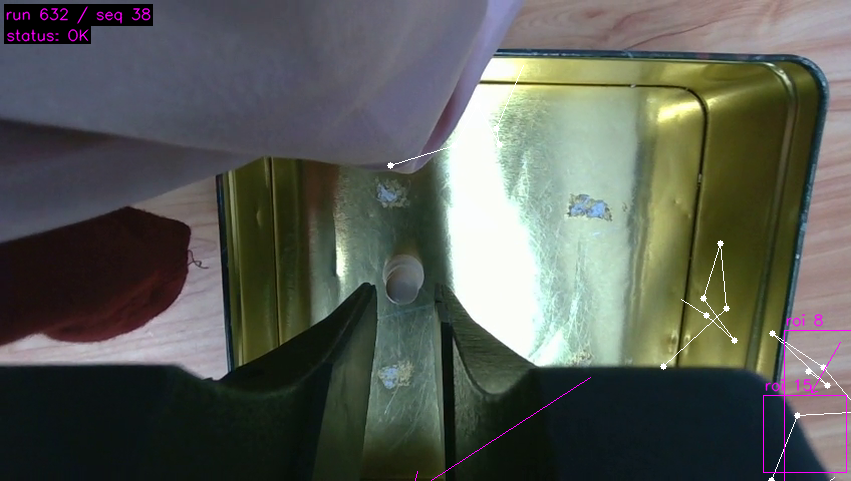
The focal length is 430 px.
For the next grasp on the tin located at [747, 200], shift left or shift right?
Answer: right
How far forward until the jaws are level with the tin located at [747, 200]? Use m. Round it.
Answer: 0.02 m
